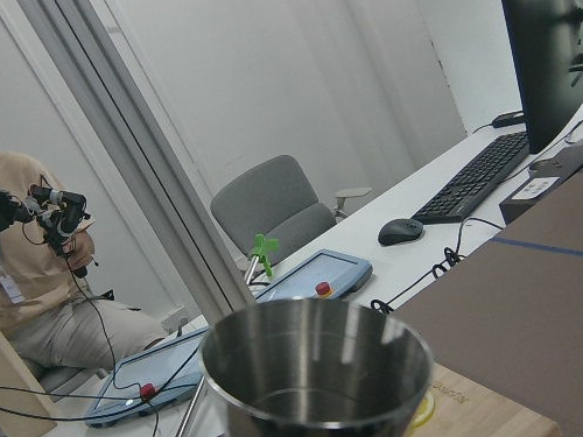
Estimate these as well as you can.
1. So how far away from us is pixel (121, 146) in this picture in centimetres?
57.2
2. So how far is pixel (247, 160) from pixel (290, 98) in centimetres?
40.3
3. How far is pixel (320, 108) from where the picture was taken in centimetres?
292.8
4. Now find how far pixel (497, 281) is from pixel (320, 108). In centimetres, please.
230.7
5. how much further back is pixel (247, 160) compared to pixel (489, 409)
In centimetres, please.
226.1
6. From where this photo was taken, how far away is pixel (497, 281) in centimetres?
72.4
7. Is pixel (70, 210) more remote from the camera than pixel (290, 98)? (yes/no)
No.
